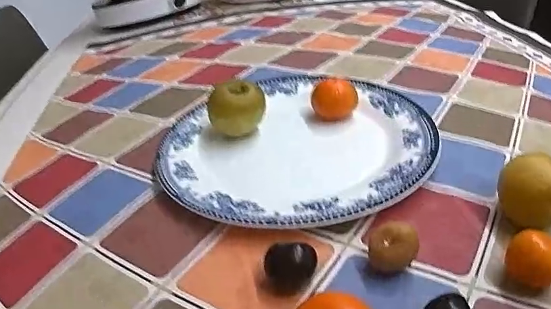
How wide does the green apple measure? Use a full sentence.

The green apple measures 4.5 cm across.

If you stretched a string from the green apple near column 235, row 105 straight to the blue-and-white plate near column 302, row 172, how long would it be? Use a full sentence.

The straight-line distance between the green apple near column 235, row 105 and the blue-and-white plate near column 302, row 172 is 7.6 cm.

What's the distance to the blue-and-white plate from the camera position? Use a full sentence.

The camera sees the blue-and-white plate at a depth of 29.1 cm.

